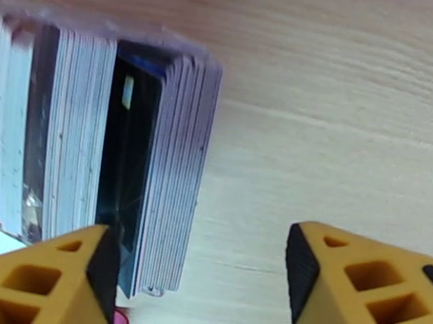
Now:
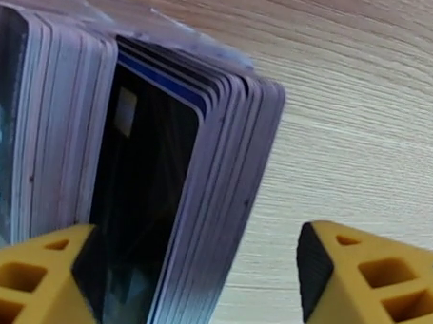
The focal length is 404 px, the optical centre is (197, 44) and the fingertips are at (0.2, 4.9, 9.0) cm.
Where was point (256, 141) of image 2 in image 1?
[204, 101]
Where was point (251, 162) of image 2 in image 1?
[202, 118]
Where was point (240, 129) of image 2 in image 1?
[191, 92]
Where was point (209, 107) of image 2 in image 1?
[168, 78]
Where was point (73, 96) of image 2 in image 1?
[88, 80]
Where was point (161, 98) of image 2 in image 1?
[145, 78]
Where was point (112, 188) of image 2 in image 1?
[121, 146]
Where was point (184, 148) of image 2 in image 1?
[156, 110]
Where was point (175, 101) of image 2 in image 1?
[150, 77]
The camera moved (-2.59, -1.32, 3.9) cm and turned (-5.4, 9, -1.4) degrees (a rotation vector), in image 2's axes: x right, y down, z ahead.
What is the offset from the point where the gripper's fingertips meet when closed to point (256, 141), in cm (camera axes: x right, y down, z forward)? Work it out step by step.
In image 1: (204, 101)
Lens distortion: small
Without the rotation = (204, 101) rotated by (5.4, -9, 1.4) degrees = (139, 62)
Shift in x = 139 - 256 = -117 px
Pixels from centre = 139 - 197 = -58 px
Depth = (focal length * move right - pixels from centre * move ahead) / shift = (404 * (-2.59) - (-58) * 3.9) / (-117) = (-1046.36 - (-226.2)) / (-117) = -820.16 / (-117) = 7.0 cm
Right of the camera = (x - centre x) * depth / focal length = (256 - 197) * 7.0 / 404 = 1.0 cm
Down from the camera = (y - centre y) * depth / focal length = (141 - 44) * 7.0 / 404 = 1.7 cm
From the fingertips = (right, down, depth) - fingertips = (1.0, 1.7, 7.0) - (0.2, 4.9, 9.0) = (0.8, -3.2, -2.0) cm
Between the fingers? no
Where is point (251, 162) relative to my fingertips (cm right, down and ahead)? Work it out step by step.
In image 1: (202, 118)
Lens distortion: small
Without the rotation = (202, 118) rotated by (5.4, -9, 1.4) degrees = (137, 79)
Shift in x = 137 - 251 = -114 px
Pixels from centre = 137 - 197 = -60 px
Depth = (focal length * move right - pixels from centre * move ahead) / shift = (404 * (-2.59) - (-60) * 3.9) / (-114) = (-1046.36 - (-234)) / (-114) = -812.36 / (-114) = 7.1 cm
Right of the camera = (x - centre x) * depth / focal length = (251 - 197) * 7.1 / 404 = 0.9 cm
Down from the camera = (y - centre y) * depth / focal length = (162 - 44) * 7.1 / 404 = 2.1 cm
From the fingertips = (right, down, depth) - fingertips = (0.9, 2.1, 7.1) - (0.2, 4.9, 9.0) = (0.7, -2.8, -1.9) cm
Between the fingers? no
